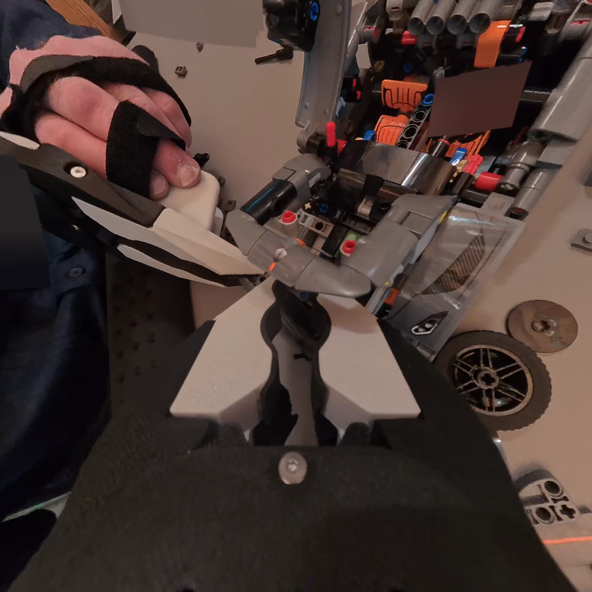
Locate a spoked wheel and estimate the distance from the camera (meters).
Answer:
(493, 379), 0.111 meters

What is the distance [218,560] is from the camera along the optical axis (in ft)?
0.127

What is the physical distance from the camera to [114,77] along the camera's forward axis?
140mm

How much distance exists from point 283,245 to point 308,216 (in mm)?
55

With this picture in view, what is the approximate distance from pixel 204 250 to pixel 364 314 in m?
0.096

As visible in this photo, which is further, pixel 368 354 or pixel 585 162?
pixel 585 162

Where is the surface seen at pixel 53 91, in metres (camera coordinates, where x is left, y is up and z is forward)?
(0.121, 0.102, 0.124)

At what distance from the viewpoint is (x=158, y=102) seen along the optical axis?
160 mm

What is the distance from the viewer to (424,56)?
11.9 centimetres

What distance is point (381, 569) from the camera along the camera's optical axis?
0.125 feet

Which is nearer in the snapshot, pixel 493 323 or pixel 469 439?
pixel 469 439

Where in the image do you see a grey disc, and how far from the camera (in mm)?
[541,325], 115 mm

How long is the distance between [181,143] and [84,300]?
0.195m

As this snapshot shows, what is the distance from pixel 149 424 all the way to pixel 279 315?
0.061 meters

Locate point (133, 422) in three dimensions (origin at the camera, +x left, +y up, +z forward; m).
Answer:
(0.040, -0.031, 0.061)

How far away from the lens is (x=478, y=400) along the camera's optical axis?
0.366ft

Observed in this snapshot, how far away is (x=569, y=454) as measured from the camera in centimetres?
10.6

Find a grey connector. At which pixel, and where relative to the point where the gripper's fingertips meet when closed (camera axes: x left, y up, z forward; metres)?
(544, 499), offset (-0.108, -0.104, -0.044)

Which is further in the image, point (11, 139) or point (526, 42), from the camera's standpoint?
point (11, 139)

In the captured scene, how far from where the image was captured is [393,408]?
6.5cm
